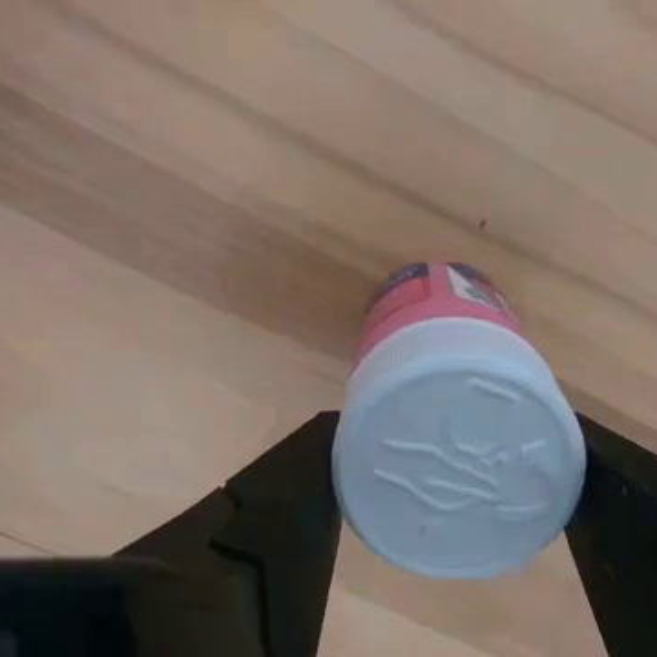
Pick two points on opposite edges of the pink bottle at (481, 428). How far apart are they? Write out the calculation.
True size ≈ 3.6 cm
Edges: (346, 397), (584, 452)
Size in the image = sqrt((584 - 346)^2 + (452 - 397)^2) = 244 px
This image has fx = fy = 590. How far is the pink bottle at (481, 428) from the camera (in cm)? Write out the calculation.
Distance = focal length * true size / size in the image = 590 * 3.6 / 244 = 8.7 cm
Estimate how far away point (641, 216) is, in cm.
15.9
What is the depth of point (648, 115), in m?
0.152
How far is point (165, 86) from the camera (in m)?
0.148
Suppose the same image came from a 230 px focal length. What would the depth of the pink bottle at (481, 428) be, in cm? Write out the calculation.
Distance = focal length * true size / size in the image = 230 * 3.6 / 244 = 3.4 cm
